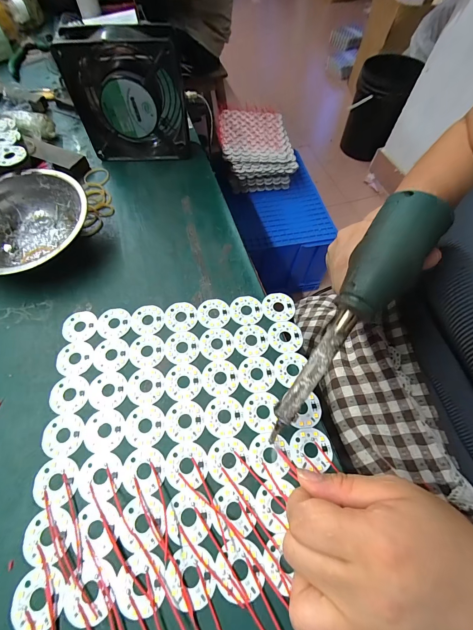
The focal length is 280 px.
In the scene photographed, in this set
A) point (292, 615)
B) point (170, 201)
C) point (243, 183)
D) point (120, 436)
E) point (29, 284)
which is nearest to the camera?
point (292, 615)

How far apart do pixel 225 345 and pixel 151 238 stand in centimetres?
15.1

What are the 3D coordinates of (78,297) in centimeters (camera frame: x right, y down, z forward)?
(-15.3, -1.8, 26.7)

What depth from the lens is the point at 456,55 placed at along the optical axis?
0.987 metres

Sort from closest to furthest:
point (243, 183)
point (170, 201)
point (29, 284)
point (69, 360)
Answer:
point (69, 360) < point (29, 284) < point (170, 201) < point (243, 183)

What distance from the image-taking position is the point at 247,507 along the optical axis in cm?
19.5

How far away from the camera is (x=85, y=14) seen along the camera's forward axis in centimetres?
52.3

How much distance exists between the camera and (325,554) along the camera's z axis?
5.95 inches

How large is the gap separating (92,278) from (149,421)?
15.5cm

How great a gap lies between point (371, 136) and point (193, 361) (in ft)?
5.673

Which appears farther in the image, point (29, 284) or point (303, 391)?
point (29, 284)

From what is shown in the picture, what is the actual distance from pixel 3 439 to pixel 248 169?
0.965 metres

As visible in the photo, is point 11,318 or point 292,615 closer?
point 292,615

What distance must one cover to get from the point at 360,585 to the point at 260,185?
3.528ft

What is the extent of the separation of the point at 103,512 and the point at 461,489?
10.97 inches

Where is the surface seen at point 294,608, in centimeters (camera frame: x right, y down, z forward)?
(3.1, 15.7, 15.3)

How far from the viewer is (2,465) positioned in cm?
20.1

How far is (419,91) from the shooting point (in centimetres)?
118.1

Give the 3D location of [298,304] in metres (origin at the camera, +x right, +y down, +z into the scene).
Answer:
(0.095, -0.017, 0.436)

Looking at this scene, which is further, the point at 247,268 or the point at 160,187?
the point at 160,187

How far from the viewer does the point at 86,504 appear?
0.629 ft

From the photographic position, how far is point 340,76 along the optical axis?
206.2cm

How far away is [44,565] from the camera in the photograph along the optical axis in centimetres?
17.6
